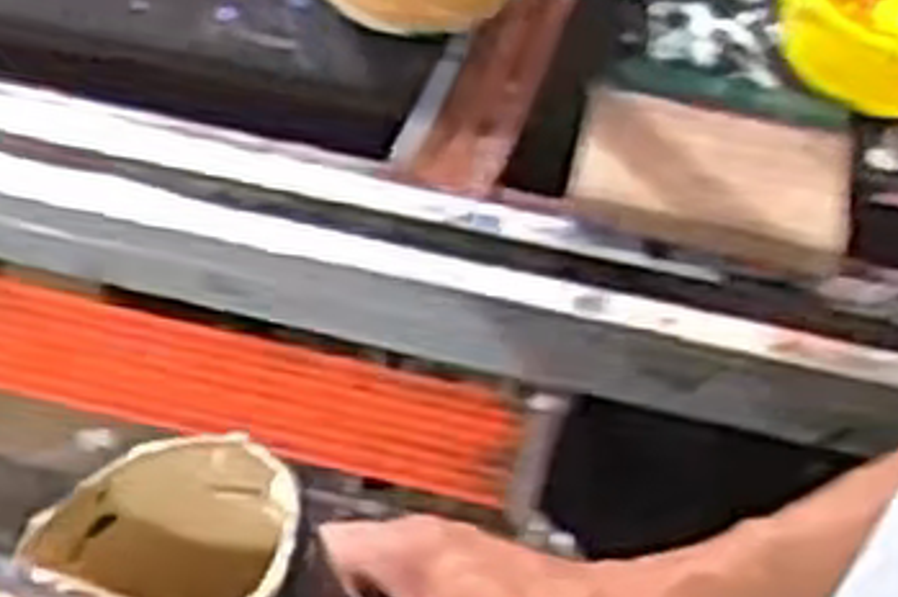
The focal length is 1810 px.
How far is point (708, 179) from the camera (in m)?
0.816
